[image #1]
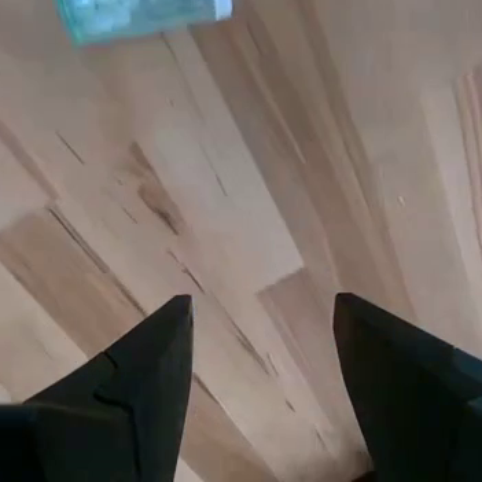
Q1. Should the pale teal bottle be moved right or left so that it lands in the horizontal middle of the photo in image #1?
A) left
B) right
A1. B) right

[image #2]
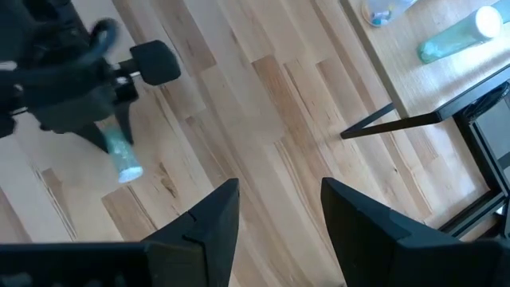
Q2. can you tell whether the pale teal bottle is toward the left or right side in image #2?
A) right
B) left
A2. A) right

